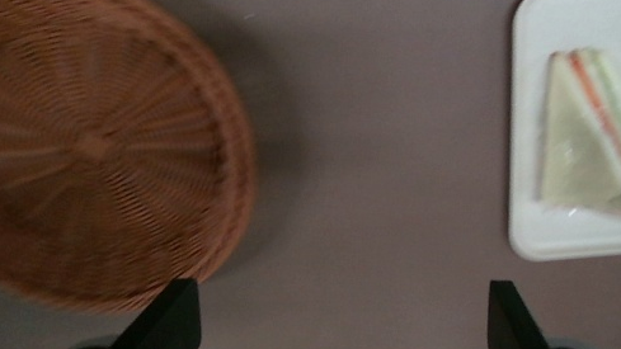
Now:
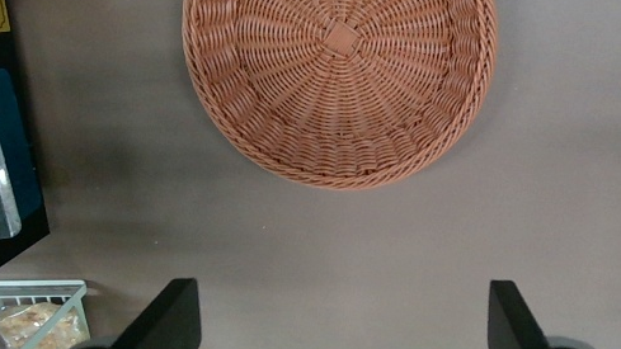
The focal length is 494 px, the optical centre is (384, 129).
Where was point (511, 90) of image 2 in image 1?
[301, 193]
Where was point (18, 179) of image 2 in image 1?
out of view
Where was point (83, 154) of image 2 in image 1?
out of view
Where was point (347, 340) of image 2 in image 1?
out of view
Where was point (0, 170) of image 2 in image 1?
out of view
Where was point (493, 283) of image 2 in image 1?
on the gripper
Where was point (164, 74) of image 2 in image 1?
out of view
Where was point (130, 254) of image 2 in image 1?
out of view
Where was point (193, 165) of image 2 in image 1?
out of view
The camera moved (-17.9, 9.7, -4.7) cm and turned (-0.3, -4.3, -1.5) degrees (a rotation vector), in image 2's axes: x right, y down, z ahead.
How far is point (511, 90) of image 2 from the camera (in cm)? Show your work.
Match in image 1: (301, 193)
Lens distortion: small
Corrected for the turn = (301, 193) rotated by (0.3, 4.3, 1.5) degrees = (337, 188)
Disparity in x = 337 − 511 = -174 px
Pixels from centre = 337 − 384 = -47 px
Depth = (focal length × move right − pixels from centre × move ahead) ÷ disparity = (494 × (-17.9) − (-47) × (-4.7)) ÷ (-174) = (-8842.6 − 220.9) ÷ (-174) = -9063.5 ÷ (-174) = 52.1 cm
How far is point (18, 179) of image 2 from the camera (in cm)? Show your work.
Match in image 1: out of view, so can't triangulate
Depth by eye ≈ 50.6 cm
